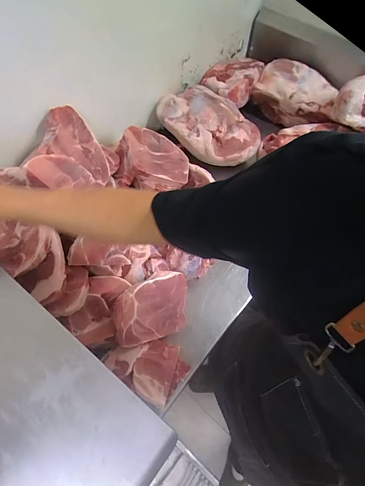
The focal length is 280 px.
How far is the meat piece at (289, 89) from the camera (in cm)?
99.4
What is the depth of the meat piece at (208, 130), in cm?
89.7
